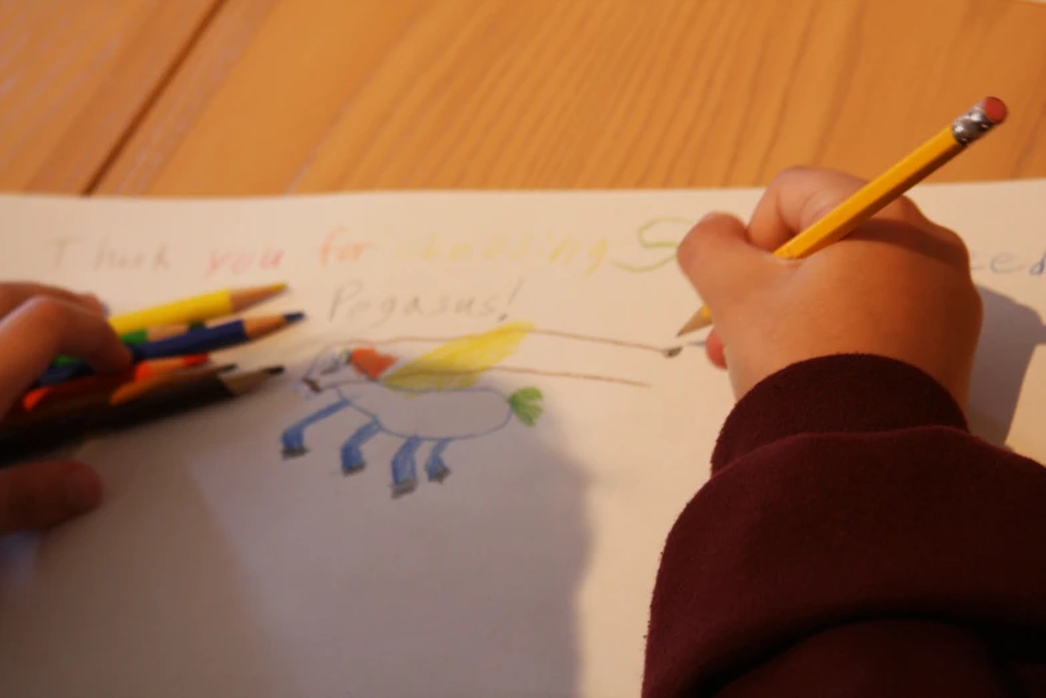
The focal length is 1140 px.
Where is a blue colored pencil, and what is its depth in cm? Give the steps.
Pixel: (185, 345)
Opposite edges: (38, 380), (302, 316)
Apparent size = √((302 - 38)² + (380 - 316)²) = 272 px
True size ≈ 10.8 cm
Distance = focal length · true size / apparent size = 1140 · 10.8 / 272 = 45.3 cm
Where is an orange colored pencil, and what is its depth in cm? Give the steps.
Pixel: (107, 380)
Opposite edges: (19, 403), (209, 356)
Apparent size = √((209 - 19)² + (403 - 356)²) = 196 px
True size ≈ 7.5 cm
Distance = focal length · true size / apparent size = 1140 · 7.5 / 196 = 43.6 cm
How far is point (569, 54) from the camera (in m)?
0.504
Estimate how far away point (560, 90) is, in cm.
49.3
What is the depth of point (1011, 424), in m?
0.368
